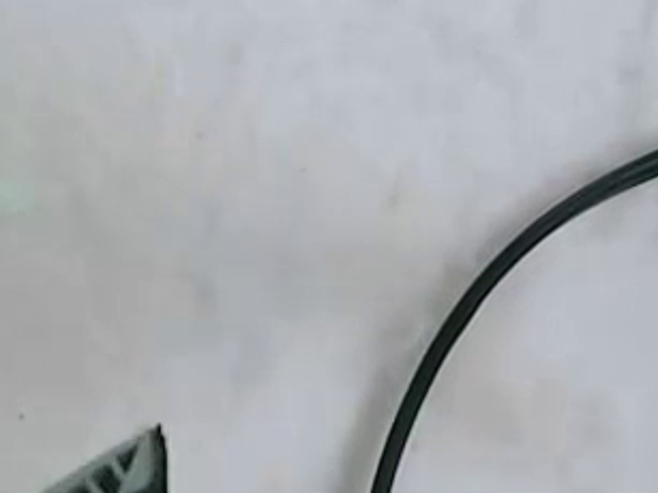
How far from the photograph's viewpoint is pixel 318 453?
0.521ft

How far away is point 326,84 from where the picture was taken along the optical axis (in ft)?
0.54

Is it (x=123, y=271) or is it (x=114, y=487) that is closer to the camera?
(x=114, y=487)

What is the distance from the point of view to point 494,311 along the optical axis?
0.16 m

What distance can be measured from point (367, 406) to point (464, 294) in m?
0.02

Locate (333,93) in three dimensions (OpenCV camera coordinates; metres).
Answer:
(0.001, -0.025, 0.163)

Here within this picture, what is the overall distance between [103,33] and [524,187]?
0.244ft

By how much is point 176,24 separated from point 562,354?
84 millimetres

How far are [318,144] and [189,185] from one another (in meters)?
0.02

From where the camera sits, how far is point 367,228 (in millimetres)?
162

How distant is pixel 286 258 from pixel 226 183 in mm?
16

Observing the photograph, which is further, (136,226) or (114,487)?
(136,226)

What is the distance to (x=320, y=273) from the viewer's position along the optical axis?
16.1 centimetres

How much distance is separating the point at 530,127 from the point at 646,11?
2.6 cm

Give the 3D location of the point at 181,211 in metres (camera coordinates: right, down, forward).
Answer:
(-0.025, -0.006, 0.160)

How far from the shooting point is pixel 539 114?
0.17 metres

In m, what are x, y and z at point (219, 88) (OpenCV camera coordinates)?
(-0.018, -0.026, 0.162)

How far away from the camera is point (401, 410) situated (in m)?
0.16

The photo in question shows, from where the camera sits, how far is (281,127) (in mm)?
162

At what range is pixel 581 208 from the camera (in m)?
0.16

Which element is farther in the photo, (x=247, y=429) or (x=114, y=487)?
(x=247, y=429)
